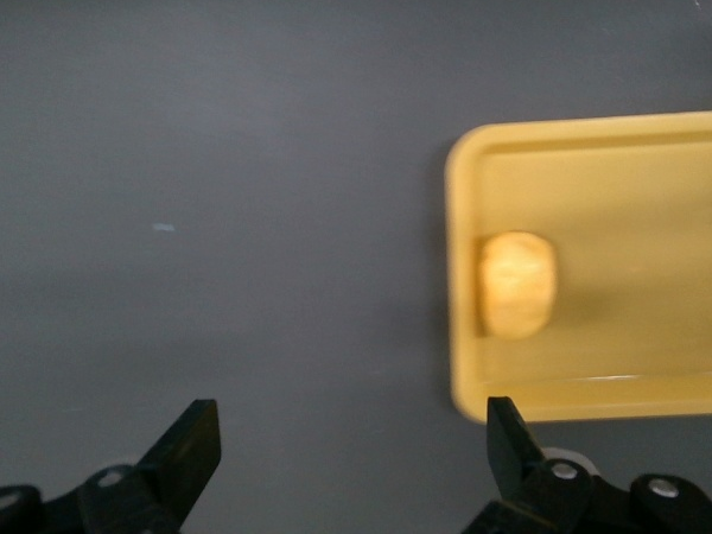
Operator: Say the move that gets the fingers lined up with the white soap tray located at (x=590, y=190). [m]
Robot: not in the image
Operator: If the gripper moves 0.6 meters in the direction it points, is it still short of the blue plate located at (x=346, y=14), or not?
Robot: can't see any blue plate
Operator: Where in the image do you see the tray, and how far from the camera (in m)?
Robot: (x=641, y=202), 0.391 meters
